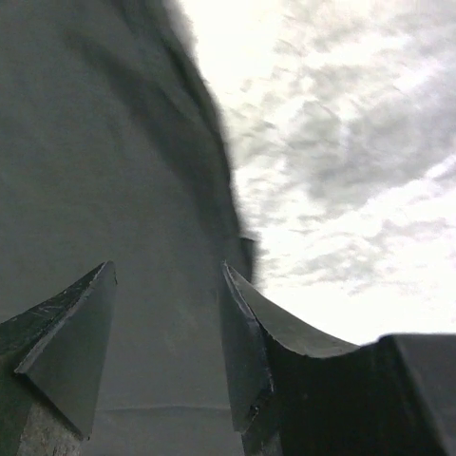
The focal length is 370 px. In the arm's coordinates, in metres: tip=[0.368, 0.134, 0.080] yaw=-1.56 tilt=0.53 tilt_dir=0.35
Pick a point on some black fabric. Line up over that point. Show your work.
Black fabric: at (44, 142)
Where the gripper would land: (192, 215)
Gap right in the image ≈ -0.085 m
Gap up in the image ≈ 0.039 m
Image right, in the arm's axes = (cos(yaw), sin(yaw)) = (cos(-1.56), sin(-1.56)) = (0.011, -1.000)
Image up, in the arm's axes = (-sin(yaw), cos(yaw)) = (1.000, 0.011)
Move = gap right * image right + gap up * image up = -0.085 * (0.011, -1.000) + 0.039 * (1.000, 0.011) = (0.038, 0.085) m
New position = tip + move = (0.368, 0.134) + (0.038, 0.085) = (0.406, 0.219) m
Distance to move = sqrt(0.038^2 + 0.085^2) = 0.093 m
Lined up already (within 0.02 m)? 0.093 >= 0.02, so no
